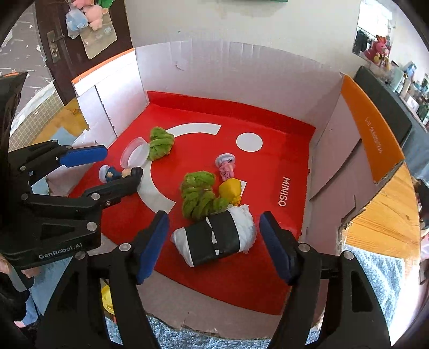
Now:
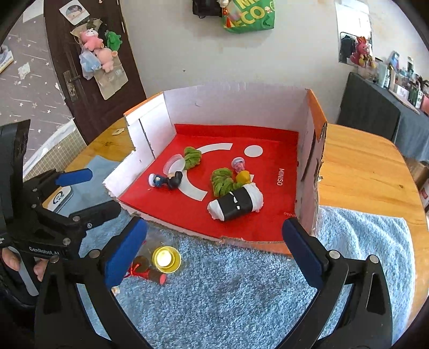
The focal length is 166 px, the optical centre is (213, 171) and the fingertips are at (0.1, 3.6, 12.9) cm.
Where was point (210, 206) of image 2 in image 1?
[175, 238]
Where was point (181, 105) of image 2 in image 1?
[158, 67]
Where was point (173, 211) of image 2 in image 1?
[126, 227]
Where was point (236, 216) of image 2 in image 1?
[213, 260]
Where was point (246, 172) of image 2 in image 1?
[235, 182]
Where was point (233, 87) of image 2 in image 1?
[233, 48]
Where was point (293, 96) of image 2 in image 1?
[322, 78]
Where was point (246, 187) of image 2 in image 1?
[232, 213]
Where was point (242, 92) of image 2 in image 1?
[246, 58]
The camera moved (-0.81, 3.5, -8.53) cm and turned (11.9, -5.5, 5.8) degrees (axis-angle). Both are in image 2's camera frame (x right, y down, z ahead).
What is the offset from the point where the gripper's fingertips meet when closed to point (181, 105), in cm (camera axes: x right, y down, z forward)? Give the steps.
Same point in image 1: (158, 67)
Lens distortion: too large to triangulate
Estimated depth ≈ 31.5 cm
Right of the camera ≈ -6.5 cm
Down from the camera ≈ -13.3 cm
From the fingertips = (right, down, depth) - fingertips = (-6.5, -13.3, 31.5) - (0.1, 3.6, 12.9) = (-6.6, -16.9, 18.6) cm
Between the fingers? no
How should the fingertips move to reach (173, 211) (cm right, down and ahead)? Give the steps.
Same point in image 1: (126, 227)
Lens distortion: too large to triangulate
Estimated depth ≈ 21.2 cm
Right of the camera ≈ -5.3 cm
Down from the camera ≈ 5.3 cm
From the fingertips = (right, down, depth) - fingertips = (-5.3, 5.3, 21.2) - (0.1, 3.6, 12.9) = (-5.4, 1.7, 8.3) cm
Between the fingers? no
